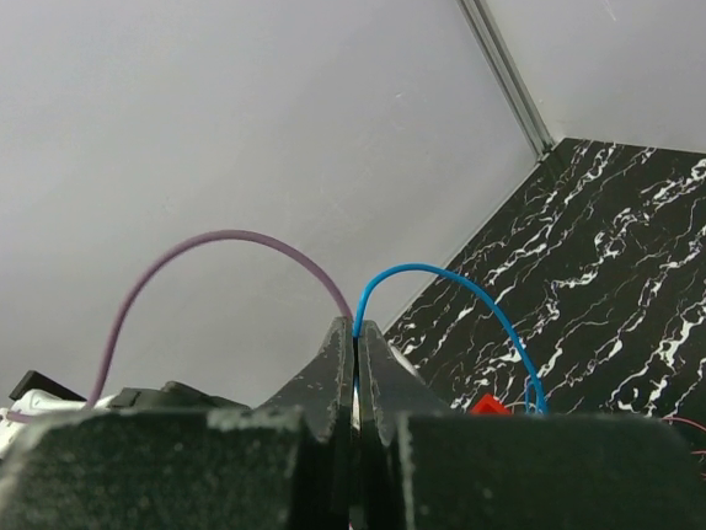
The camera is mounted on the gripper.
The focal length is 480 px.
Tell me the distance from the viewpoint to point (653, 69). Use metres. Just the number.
0.657
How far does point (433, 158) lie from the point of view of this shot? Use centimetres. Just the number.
87.2
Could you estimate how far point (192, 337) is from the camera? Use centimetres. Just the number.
78.7
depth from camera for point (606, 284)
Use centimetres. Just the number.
65.8
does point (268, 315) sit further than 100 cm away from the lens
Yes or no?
No.
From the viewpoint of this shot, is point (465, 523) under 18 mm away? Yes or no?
No.
